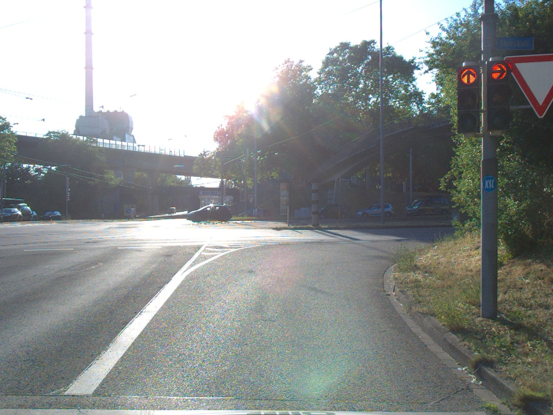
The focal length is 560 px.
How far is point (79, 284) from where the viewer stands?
1040 cm

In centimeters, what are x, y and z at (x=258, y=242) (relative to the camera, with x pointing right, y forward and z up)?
(-72, 2176, -129)

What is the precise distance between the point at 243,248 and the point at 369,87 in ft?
198

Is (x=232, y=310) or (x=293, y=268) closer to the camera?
(x=232, y=310)

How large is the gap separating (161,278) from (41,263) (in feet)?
15.5

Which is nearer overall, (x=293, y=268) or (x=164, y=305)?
(x=164, y=305)

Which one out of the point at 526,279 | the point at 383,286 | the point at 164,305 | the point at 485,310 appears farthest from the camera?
the point at 383,286

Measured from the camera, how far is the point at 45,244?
2062 centimetres

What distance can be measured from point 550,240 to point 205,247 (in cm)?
1133

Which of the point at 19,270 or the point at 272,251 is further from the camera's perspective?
the point at 272,251

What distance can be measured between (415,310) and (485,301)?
1.07 m

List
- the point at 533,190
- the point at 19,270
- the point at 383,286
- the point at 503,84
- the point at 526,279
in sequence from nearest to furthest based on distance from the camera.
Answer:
1. the point at 503,84
2. the point at 526,279
3. the point at 533,190
4. the point at 383,286
5. the point at 19,270

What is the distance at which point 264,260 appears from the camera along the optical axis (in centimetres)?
1511

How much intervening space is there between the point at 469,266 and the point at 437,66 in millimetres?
3781

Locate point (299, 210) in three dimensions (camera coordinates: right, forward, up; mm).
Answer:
(3020, 73804, -419)

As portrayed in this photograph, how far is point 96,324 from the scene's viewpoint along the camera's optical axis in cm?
705

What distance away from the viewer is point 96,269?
12922mm

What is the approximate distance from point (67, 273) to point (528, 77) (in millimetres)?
9665

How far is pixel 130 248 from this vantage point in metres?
18.9

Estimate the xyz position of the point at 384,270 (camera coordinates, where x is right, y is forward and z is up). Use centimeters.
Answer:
(256, 1331, -142)

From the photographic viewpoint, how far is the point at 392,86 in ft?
238

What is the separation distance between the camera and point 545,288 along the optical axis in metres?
8.19

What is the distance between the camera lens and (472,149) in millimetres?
12173
